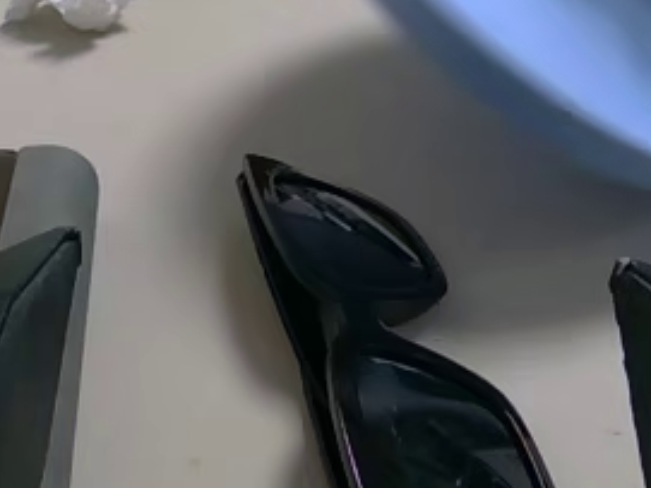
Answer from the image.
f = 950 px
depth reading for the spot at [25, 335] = 0.101 meters
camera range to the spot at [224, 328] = 0.258 meters
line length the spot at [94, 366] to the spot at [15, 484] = 0.152 meters
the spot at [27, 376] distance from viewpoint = 0.103 meters
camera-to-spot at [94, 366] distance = 0.246 meters
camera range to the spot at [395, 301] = 0.253 meters
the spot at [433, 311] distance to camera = 0.269 meters
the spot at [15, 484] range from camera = 0.097 meters
